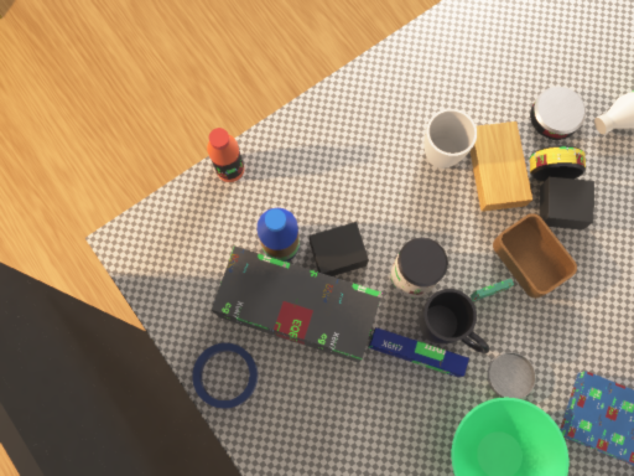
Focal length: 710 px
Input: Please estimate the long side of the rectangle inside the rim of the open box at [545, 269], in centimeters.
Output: 11
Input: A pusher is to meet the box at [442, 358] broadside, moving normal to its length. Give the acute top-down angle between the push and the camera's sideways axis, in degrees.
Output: 71
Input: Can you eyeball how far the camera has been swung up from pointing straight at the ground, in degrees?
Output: 14
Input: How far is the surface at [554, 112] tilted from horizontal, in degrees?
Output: 0
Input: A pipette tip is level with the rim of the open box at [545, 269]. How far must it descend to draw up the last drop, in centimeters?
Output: 4
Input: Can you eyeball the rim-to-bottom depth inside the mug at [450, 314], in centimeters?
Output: 10
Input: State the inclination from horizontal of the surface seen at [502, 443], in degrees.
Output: 0
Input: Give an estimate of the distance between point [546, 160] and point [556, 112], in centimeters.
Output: 11
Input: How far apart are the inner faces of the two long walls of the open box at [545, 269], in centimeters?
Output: 7
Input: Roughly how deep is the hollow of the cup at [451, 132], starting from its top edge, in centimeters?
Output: 9
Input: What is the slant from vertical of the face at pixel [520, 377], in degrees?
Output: 90
